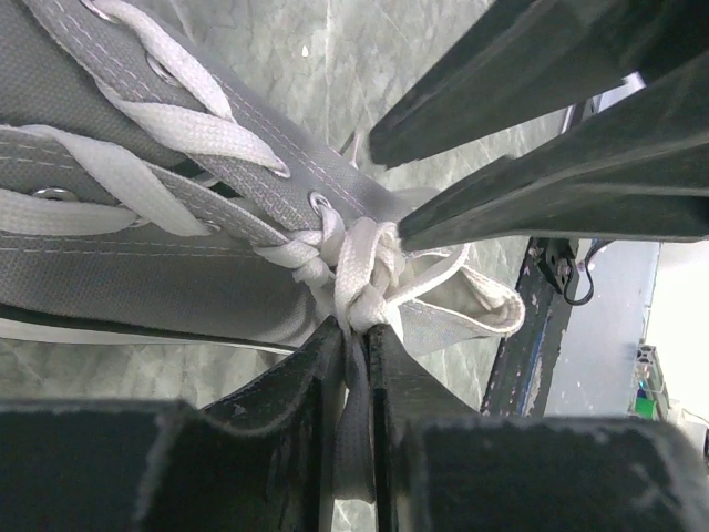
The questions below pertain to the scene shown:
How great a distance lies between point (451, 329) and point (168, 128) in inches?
4.88

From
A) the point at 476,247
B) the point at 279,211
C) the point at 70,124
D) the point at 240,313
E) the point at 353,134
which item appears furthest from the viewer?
the point at 476,247

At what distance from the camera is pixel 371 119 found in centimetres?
23.4

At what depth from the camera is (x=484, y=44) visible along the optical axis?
0.309 ft

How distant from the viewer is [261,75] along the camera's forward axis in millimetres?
185

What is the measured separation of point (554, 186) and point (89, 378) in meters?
0.14

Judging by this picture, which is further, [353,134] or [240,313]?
[353,134]

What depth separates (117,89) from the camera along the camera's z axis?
0.318ft

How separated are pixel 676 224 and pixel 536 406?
333mm

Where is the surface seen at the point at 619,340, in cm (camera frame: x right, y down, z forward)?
(37.5, 10.6, 65.4)

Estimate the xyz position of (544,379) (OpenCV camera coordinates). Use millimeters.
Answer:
(171, 102, 421)

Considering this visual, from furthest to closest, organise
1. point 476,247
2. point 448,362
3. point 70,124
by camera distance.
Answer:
point 476,247 → point 448,362 → point 70,124

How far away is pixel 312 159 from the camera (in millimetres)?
138

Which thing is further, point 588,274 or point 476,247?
point 588,274

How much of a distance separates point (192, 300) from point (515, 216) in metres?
0.09

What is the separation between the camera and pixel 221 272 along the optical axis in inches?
5.32

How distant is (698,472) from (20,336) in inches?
5.30

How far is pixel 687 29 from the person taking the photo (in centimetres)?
10.8

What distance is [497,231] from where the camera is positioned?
4.33 inches

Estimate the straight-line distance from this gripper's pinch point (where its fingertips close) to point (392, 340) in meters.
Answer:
0.03

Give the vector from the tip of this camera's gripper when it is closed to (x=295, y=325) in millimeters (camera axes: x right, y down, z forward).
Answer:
(-21, 1, 10)

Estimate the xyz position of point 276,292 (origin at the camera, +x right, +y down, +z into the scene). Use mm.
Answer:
(-24, 8, 149)

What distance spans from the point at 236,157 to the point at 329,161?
3.8 cm

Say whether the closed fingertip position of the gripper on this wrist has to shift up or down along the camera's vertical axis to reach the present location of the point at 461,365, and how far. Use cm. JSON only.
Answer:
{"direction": "down", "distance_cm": 4.7}

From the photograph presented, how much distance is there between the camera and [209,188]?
11.6 cm

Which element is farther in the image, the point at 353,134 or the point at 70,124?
the point at 353,134

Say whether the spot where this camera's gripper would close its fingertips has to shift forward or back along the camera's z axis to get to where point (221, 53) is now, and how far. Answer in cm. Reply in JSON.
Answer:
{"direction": "forward", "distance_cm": 2.3}
